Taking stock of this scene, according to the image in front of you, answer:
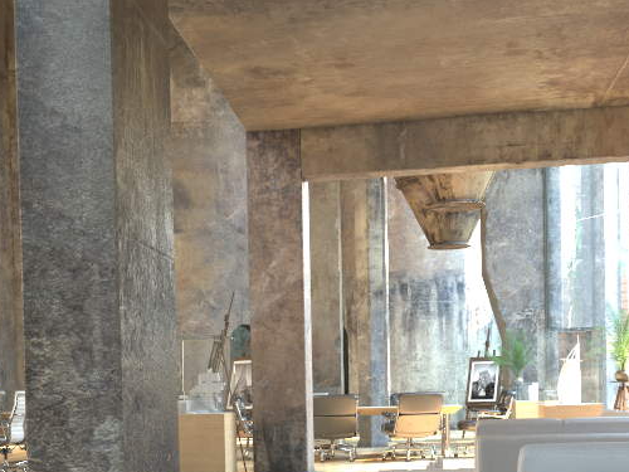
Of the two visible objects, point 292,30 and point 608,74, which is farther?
point 608,74

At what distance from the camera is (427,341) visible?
25.6 m

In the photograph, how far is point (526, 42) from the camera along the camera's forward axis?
10048mm

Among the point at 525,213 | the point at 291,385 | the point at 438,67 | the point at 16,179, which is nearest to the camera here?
the point at 438,67

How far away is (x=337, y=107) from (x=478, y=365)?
10806 mm

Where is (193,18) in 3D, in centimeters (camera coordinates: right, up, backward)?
(-96, 167, -898)

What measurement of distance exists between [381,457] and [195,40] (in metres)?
7.61

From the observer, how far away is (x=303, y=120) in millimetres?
12337

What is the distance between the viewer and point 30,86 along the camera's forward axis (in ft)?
16.2

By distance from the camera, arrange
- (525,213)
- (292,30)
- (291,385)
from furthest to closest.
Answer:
1. (525,213)
2. (291,385)
3. (292,30)

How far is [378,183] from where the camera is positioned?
18.8m

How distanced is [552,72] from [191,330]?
16.4 m

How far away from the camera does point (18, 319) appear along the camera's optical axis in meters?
26.8

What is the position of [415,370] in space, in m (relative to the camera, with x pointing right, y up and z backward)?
(2.32, -3.07, -25.48)

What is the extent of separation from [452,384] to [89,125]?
70.3 feet

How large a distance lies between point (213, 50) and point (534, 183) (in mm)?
10068

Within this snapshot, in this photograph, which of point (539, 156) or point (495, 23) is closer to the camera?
point (495, 23)

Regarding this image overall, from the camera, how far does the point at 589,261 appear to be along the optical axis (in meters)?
46.3

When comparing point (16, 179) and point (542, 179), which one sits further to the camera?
point (16, 179)

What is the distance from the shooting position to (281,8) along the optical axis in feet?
29.1

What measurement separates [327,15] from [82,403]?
5117 mm

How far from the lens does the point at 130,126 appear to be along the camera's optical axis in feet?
16.8

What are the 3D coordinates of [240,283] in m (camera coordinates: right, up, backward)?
(-1.76, -1.14, -26.76)
